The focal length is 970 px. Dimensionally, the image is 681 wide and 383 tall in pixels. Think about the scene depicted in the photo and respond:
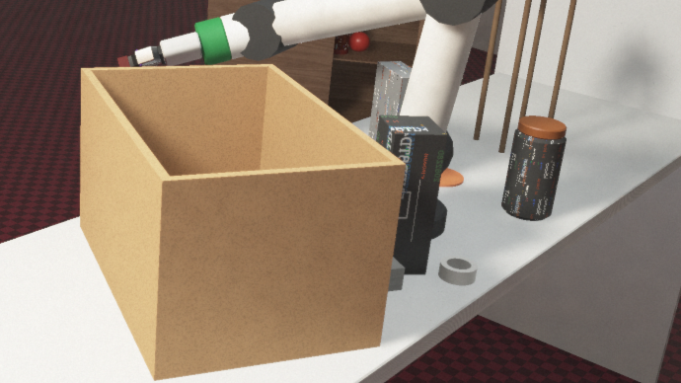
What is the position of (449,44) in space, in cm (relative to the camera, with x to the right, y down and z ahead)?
(14.2, -19.1, 127.1)

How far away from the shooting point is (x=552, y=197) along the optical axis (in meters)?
1.48

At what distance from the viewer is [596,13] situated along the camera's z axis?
2134 mm

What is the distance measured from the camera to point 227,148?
1.33 meters

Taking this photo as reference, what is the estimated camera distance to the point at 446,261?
50.19 inches

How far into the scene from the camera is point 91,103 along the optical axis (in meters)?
1.17

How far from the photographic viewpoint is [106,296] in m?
1.13

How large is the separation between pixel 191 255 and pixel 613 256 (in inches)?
59.96

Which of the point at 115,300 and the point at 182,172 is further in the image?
the point at 182,172

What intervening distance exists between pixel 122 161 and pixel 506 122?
0.88 m

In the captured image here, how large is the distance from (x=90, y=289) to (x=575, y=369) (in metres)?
1.48

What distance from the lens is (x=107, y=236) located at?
44.89 inches

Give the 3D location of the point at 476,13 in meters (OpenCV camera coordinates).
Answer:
(0.171, -0.224, 1.228)

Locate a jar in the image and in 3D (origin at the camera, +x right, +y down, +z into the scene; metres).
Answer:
(534, 168), at (0.286, -0.034, 1.444)

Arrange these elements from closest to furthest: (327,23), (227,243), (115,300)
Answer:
(227,243)
(115,300)
(327,23)

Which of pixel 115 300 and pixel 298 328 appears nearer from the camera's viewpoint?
pixel 298 328

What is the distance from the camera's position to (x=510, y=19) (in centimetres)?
225.4

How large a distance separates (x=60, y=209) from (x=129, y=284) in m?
1.87
